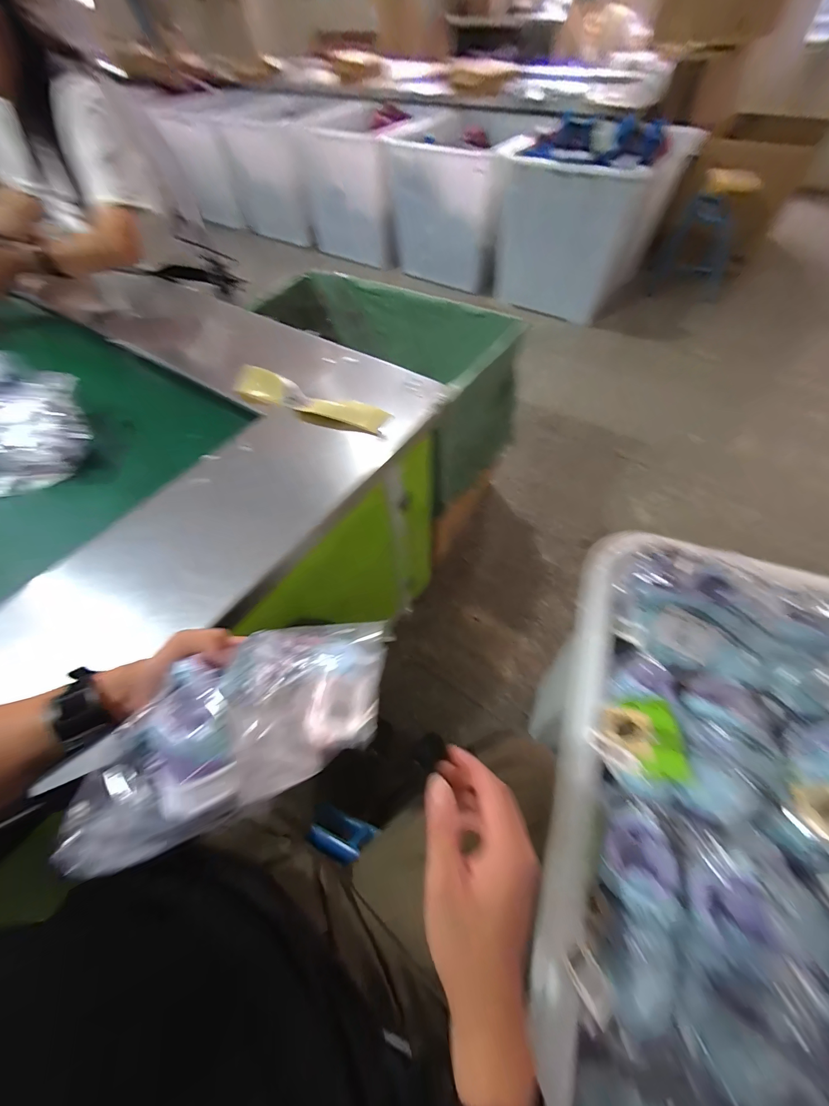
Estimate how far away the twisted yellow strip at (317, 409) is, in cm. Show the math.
Edges: (235, 379), (386, 422)
True size: about 28.0 cm
Size in the image = sqrt((386 - 235)^2 + (422 - 379)^2) = 157 px
Focal length: about 370 px
Distance = focal length * true size / size in the image = 370 * 28.0 / 157 = 66.0 cm
